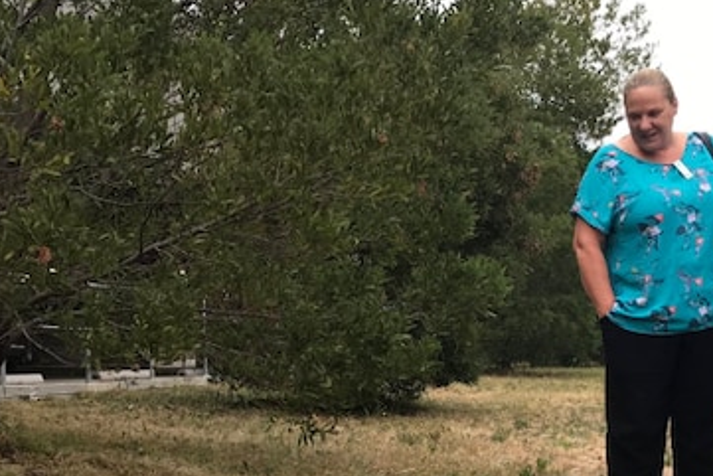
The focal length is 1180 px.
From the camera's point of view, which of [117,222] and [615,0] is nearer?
[117,222]

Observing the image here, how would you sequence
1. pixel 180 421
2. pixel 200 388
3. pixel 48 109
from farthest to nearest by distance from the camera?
pixel 200 388
pixel 180 421
pixel 48 109

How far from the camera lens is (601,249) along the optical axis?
4.61 m

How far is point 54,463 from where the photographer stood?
6936mm

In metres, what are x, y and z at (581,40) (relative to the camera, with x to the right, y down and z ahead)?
(6.33, -5.51, 33.24)

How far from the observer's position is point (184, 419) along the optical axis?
11282 millimetres

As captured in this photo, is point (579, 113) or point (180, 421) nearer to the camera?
point (180, 421)

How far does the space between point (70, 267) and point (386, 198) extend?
1607mm

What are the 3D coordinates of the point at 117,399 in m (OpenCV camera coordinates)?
(-2.72, 1.86, 13.61)

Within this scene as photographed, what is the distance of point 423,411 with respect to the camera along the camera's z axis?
13600 millimetres

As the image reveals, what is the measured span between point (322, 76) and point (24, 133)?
1.46 m

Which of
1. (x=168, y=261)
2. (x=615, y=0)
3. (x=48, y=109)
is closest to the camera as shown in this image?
(x=48, y=109)

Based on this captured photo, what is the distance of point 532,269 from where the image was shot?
985 inches

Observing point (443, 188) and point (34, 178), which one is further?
point (443, 188)

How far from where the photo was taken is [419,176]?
21.0 feet

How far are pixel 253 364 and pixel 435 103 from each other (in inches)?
68.8

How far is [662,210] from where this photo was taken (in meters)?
4.50

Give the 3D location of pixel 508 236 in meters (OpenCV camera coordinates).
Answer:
(2.37, -0.03, 18.30)

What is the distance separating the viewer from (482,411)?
13558 millimetres

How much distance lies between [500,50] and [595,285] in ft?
15.2

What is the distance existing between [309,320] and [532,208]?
18.8 meters

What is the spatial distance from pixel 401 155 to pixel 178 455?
313 centimetres

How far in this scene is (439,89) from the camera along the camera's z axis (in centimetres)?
640
